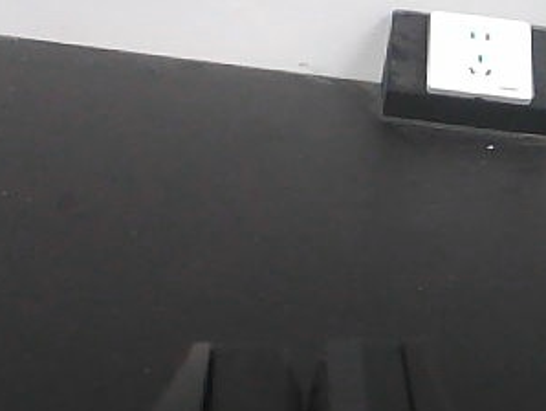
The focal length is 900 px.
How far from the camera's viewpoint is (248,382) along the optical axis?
108mm

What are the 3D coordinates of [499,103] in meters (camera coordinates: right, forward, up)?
(0.180, 0.713, 0.081)

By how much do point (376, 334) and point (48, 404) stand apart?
16.0 centimetres

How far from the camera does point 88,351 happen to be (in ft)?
1.36

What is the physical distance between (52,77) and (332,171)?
0.839ft

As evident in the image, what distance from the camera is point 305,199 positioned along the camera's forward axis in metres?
0.58

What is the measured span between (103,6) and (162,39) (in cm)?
5.8

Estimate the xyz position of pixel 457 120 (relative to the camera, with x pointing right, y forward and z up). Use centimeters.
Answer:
(14.8, 72.1, 6.9)

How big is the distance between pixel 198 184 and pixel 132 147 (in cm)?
6.9

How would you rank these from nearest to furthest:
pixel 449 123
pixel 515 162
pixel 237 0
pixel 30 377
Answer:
pixel 30 377, pixel 515 162, pixel 449 123, pixel 237 0

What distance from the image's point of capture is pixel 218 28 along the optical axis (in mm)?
799

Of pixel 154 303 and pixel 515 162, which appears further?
pixel 515 162

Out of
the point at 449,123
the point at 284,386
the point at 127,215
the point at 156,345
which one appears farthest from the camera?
the point at 449,123

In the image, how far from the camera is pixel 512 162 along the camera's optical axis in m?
0.67

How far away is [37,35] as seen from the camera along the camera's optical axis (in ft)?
2.67

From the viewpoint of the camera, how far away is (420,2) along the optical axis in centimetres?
77.3

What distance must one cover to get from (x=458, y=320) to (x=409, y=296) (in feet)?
0.10

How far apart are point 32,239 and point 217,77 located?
312 millimetres

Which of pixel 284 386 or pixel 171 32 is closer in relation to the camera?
pixel 284 386

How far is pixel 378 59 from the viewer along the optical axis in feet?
2.63

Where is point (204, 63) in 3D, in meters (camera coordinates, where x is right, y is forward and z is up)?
(-0.061, 0.804, 0.127)

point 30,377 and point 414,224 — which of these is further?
point 414,224

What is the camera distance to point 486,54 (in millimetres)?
740
